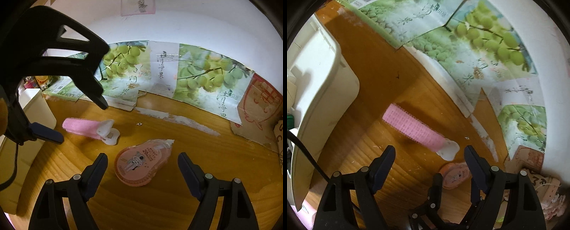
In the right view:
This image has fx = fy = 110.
[INFO] the pink hair roller clip located at (414, 130) depth estimate (metres): 0.125
[INFO] distance from camera to the spot at pixel (515, 105) (metres): 0.174
[INFO] depth difference (the spot at pixel (465, 82) farther than the spot at pixel (435, 193)) (metres): 0.047
